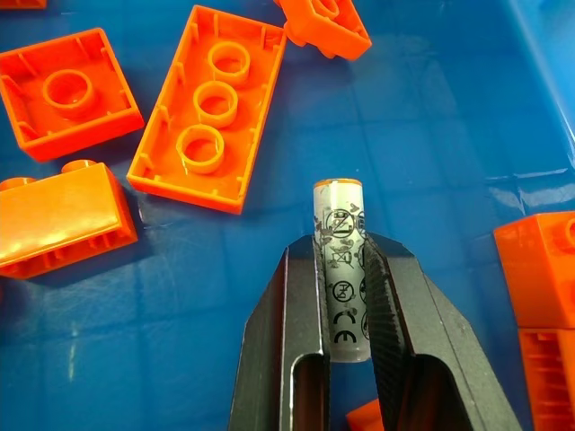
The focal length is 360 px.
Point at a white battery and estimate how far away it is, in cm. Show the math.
Location: (338, 197)
Edge pixels: (337, 179), (345, 361)
Apparent size = √((345 − 337)² + (361 − 179)²) = 182 px
Physical size ≈ 4.8 cm
Depth = focal length × physical size ÷ apparent size = 360 × 4.8 ÷ 182 = 9.5 cm
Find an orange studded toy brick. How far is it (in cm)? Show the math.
Location: (68, 99)
Edge pixels: (49, 41), (85, 147)
Apparent size = √((85 − 49)² + (147 − 41)²) = 112 px
Physical size ≈ 3.2 cm
Depth = focal length × physical size ÷ apparent size = 360 × 3.2 ÷ 112 = 10.3 cm
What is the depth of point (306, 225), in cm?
11.5
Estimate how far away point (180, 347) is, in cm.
9.8
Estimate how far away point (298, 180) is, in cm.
11.8
